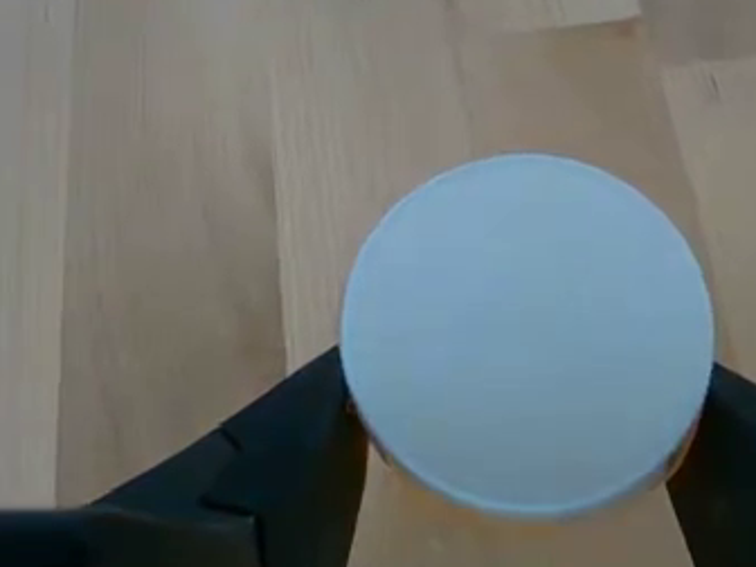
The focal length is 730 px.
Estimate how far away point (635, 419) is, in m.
0.08
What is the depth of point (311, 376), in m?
0.09
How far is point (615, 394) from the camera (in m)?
0.09
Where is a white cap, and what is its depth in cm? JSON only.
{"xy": [529, 313], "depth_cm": 8.8}
